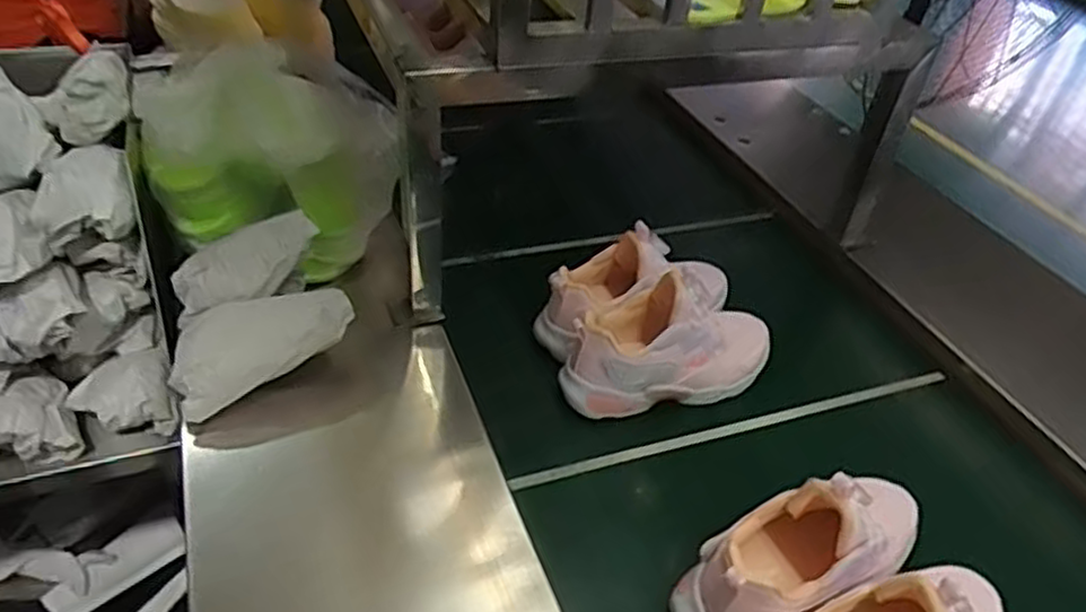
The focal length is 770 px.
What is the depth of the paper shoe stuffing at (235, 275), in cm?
70.2
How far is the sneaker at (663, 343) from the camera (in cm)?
72.9
